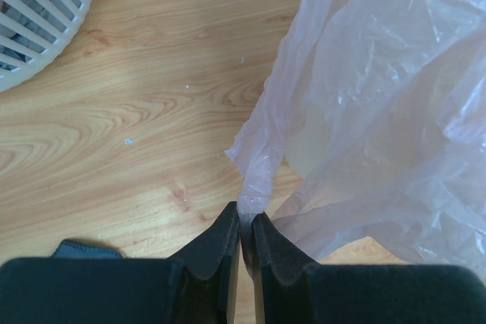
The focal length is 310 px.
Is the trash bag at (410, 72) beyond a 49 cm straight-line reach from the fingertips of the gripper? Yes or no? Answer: No.
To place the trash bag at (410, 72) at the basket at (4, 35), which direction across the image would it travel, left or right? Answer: Left.
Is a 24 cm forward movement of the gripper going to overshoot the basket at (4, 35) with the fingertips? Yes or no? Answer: Yes.
